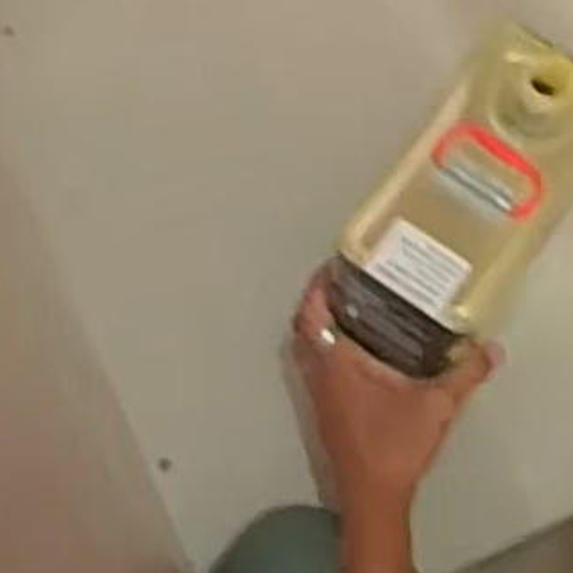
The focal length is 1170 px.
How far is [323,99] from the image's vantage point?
1.090 metres

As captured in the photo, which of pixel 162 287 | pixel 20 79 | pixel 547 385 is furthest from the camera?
pixel 162 287

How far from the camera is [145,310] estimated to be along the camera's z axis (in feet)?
3.521

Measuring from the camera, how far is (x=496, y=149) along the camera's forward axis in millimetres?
626

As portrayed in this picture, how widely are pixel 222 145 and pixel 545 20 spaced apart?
304mm

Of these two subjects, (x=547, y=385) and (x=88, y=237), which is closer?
(x=547, y=385)

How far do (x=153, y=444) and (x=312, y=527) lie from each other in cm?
39.1

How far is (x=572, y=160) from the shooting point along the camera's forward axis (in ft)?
2.051

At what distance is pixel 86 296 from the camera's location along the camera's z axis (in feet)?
3.426

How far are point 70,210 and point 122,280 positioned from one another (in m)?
0.080

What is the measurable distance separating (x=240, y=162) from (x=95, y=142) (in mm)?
139

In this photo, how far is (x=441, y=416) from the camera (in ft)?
2.216

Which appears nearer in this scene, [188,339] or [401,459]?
[401,459]

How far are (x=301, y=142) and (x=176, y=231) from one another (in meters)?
0.142

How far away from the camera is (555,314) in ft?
2.704

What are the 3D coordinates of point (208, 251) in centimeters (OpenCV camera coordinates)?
(-7.3, -3.2, 109.2)

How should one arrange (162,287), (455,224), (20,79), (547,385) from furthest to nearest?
(162,287), (20,79), (547,385), (455,224)

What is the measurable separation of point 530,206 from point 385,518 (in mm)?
187

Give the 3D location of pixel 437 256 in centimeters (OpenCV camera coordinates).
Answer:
(7.9, -1.5, 61.0)

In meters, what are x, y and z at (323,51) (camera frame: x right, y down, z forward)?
(0.033, -0.213, 1.084)

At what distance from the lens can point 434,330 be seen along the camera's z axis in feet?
2.015

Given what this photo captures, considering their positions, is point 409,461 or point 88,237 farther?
point 88,237

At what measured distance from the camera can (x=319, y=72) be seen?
108.7 centimetres
